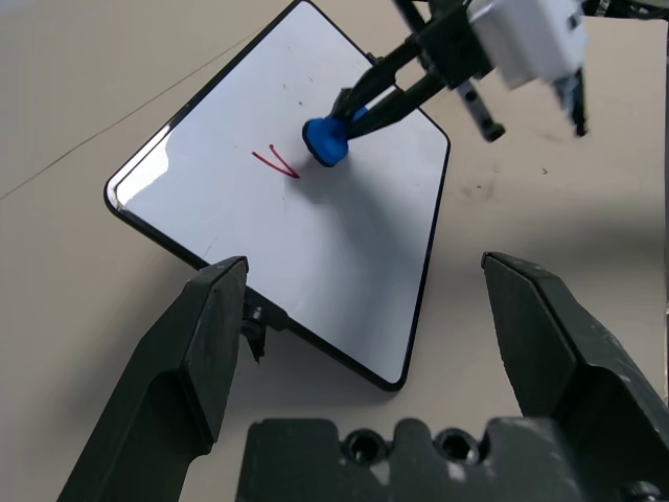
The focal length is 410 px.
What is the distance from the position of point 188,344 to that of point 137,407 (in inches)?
0.59

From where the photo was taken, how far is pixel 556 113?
0.470m

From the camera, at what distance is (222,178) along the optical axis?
0.244m

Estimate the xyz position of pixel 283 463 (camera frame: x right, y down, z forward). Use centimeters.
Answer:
(-0.7, 2.9, 5.6)

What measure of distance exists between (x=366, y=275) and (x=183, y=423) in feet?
0.697

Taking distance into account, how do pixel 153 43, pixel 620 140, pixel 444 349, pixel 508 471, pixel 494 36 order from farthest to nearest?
pixel 153 43
pixel 620 140
pixel 444 349
pixel 494 36
pixel 508 471

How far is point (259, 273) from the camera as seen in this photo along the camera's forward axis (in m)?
0.234

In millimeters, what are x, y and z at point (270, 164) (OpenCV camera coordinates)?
(-43, -59, 272)

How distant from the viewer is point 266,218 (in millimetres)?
253

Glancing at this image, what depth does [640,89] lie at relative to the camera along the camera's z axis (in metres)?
0.493

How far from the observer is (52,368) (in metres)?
0.262

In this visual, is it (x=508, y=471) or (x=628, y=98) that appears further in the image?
(x=628, y=98)

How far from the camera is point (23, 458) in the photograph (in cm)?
22.6

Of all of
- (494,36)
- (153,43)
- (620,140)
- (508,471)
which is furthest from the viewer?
(153,43)

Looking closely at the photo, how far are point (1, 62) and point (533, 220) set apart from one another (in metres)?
0.730

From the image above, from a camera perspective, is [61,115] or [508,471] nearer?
[508,471]

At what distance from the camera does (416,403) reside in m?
0.251

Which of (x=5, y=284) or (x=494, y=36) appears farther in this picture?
(x=5, y=284)

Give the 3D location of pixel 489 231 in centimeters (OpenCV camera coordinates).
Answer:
(13.2, -1.9, 35.2)

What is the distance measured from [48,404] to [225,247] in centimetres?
14.8

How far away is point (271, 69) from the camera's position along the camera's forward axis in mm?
312

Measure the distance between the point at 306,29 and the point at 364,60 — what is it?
6.5cm

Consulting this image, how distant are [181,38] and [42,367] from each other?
0.553 meters
